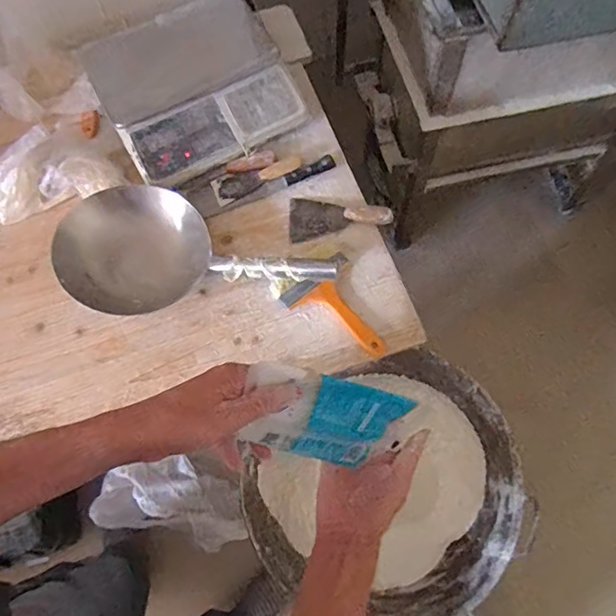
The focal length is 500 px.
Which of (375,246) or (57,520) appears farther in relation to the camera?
(57,520)

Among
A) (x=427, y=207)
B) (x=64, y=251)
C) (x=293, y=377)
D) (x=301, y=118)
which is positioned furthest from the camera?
(x=427, y=207)

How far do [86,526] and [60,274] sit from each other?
0.726 meters

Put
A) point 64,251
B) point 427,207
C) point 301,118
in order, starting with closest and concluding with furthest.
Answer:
point 64,251, point 301,118, point 427,207

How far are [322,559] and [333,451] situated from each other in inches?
3.91

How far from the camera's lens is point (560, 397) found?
1.824 metres

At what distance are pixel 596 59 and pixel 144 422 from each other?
3.904ft

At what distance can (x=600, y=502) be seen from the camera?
1.660 metres

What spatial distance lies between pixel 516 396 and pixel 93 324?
5.058ft

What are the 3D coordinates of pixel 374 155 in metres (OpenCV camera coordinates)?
(0.211, -0.487, 1.598)

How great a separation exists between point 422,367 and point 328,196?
1.341 feet

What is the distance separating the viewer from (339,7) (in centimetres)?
134.6

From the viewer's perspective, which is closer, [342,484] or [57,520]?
[342,484]

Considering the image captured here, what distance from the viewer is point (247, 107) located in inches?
35.07

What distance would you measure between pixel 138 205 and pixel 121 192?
0.039 metres

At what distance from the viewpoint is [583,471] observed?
1.722m

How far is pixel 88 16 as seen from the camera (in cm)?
98.5

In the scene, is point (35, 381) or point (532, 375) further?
point (532, 375)

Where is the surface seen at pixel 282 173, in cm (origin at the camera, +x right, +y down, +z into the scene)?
(-4.5, -24.1, 89.8)

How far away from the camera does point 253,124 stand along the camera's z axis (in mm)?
894

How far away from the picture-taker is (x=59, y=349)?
80.2cm

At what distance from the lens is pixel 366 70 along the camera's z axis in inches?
57.19

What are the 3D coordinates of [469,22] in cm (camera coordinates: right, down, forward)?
(30.9, -54.7, 95.4)
